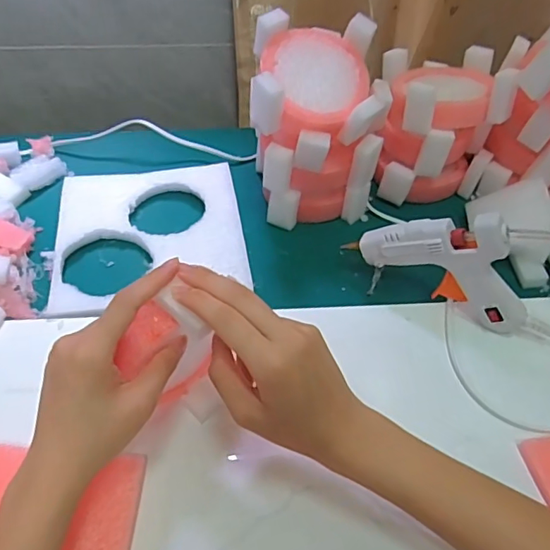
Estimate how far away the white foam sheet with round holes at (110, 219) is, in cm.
50.6
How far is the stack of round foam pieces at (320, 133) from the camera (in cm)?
49.9
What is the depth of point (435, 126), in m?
0.490
